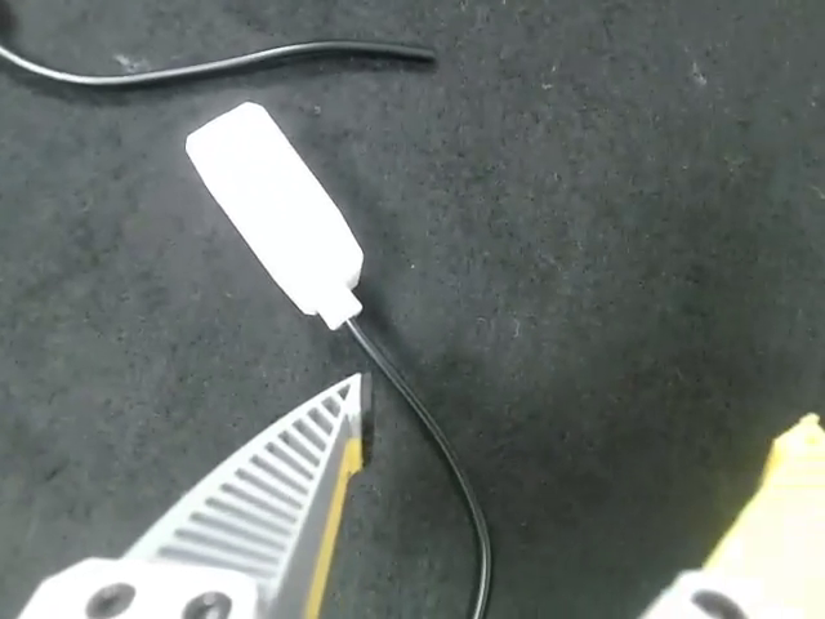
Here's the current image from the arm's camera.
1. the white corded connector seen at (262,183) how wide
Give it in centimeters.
2.2 cm.
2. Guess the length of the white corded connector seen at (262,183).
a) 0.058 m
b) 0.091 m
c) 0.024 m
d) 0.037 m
a) 0.058 m
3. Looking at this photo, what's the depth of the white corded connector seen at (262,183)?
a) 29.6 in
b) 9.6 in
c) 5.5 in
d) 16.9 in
c) 5.5 in
